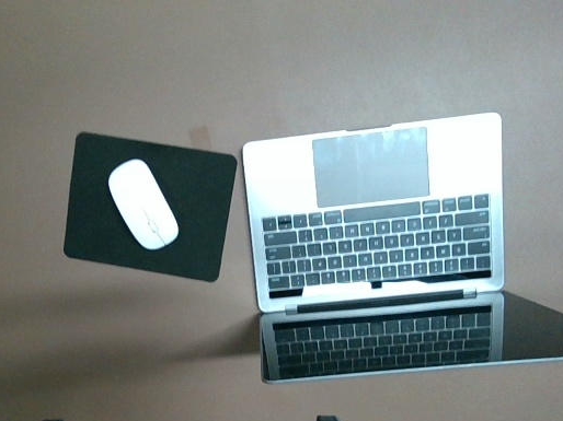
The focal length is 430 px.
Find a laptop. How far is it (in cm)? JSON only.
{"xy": [381, 215], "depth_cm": 51.2}
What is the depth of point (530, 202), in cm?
50.3
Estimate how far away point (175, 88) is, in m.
0.515
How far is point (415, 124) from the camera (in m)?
0.497
